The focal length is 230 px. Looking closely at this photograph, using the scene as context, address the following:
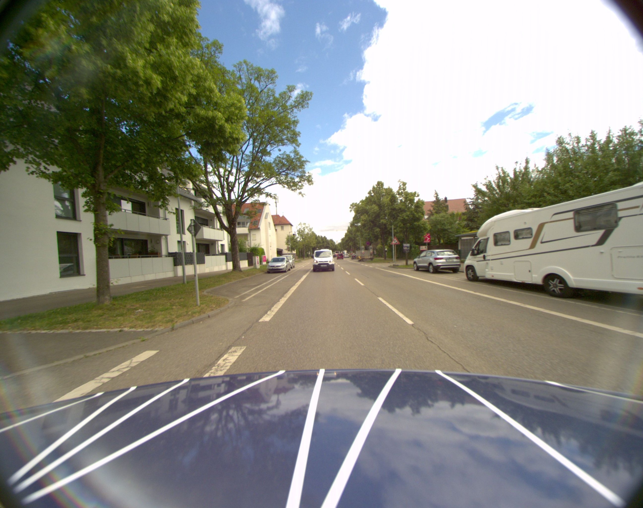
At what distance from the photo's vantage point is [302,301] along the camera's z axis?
26.8 feet

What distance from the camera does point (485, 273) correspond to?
9.83m

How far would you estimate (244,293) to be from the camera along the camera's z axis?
10334 mm

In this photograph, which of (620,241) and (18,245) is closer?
(620,241)

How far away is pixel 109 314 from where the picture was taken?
21.1ft

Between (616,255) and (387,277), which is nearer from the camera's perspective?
(616,255)

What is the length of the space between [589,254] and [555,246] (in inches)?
34.4

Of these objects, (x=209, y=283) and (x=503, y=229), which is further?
(x=209, y=283)

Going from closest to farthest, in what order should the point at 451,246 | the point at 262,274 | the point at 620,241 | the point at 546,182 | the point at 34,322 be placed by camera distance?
the point at 620,241
the point at 34,322
the point at 546,182
the point at 262,274
the point at 451,246

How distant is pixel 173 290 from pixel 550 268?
14.6m

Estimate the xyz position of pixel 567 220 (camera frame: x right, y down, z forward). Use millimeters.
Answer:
(6807, -989, 6272)

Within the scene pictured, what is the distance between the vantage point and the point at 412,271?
58.7 feet

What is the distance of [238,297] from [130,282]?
9.27 meters

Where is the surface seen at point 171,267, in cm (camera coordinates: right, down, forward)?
(-1162, 82, 1738)

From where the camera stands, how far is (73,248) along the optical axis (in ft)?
37.6

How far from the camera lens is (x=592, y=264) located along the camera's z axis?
5740 millimetres

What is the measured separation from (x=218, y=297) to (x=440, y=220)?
1151 inches

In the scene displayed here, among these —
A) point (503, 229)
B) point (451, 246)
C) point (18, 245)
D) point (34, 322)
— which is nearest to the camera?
point (34, 322)

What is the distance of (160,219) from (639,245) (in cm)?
2302

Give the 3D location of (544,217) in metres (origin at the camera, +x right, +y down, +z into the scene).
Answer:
(6.81, -1.21, 6.92)

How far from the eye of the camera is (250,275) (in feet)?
55.6

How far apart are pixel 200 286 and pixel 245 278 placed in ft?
12.7

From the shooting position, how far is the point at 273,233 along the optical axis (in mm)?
48919
